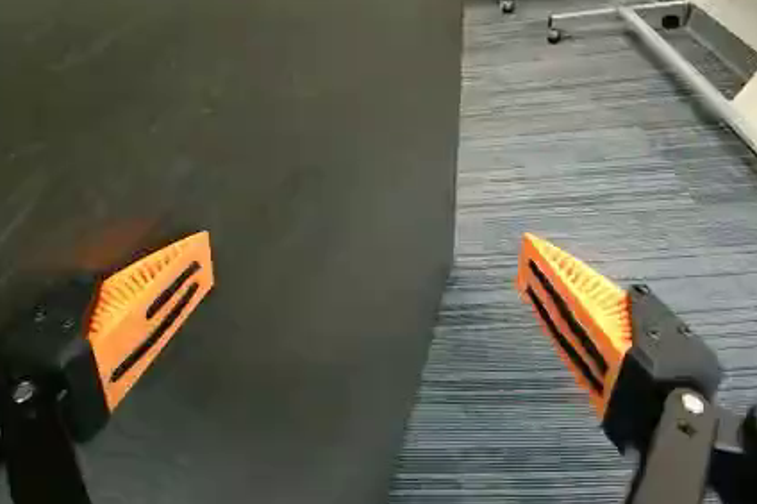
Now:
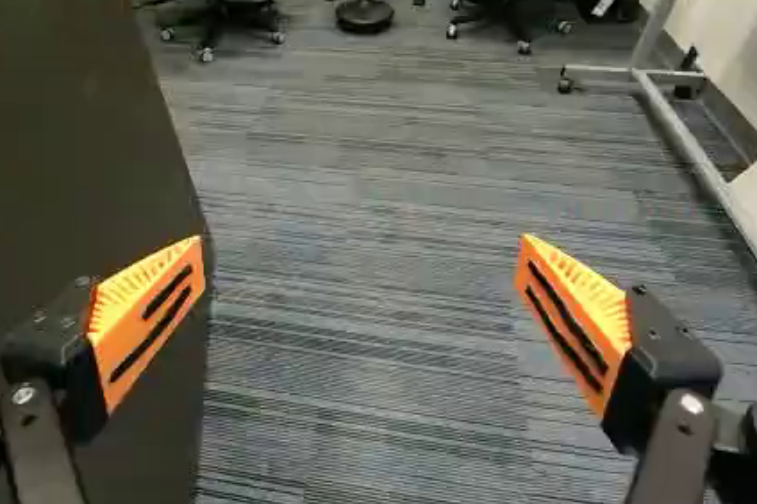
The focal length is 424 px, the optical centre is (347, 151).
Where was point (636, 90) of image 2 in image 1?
[625, 27]
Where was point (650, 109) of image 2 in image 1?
[642, 44]
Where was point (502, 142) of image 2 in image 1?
[503, 101]
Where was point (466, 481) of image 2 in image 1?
[531, 425]
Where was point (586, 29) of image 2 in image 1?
out of view
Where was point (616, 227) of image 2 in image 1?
[630, 163]
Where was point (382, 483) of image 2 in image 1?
[452, 441]
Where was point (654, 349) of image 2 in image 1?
on the gripper
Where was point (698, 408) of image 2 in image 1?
on the gripper
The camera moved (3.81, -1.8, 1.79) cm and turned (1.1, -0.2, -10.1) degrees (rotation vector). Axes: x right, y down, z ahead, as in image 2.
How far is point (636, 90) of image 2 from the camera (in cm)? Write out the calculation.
Match in image 1: (625, 27)
Lens distortion: small
With the camera's turn undone = (625, 27) rotated by (-1.1, 0.2, 10.1) degrees = (643, 86)
Disparity in x = 643 − 636 = 7 px, too small to triangulate
Depth by eye ≈ 183.1 cm
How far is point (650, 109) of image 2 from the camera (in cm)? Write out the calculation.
Match in image 1: (642, 44)
Lens distortion: small
With the camera's turn undone = (642, 44) rotated by (-1.1, 0.2, 10.1) degrees = (657, 106)
Disparity in x = 657 − 650 = 7 px, too small to triangulate
Depth by eye ≈ 172.1 cm
